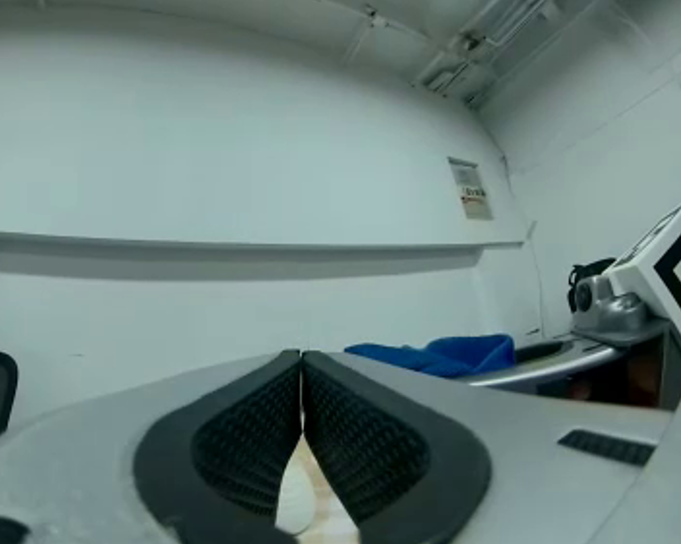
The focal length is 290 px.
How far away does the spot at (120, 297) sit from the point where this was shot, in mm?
It's 1109 millimeters away.
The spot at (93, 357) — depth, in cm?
Estimated at 100.9 centimeters.
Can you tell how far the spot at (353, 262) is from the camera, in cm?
Close to 174.9 centimeters.
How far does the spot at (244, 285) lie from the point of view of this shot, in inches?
It's 55.5 inches away.
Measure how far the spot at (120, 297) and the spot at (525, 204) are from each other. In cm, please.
approx 314.4 centimeters
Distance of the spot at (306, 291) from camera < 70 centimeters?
no
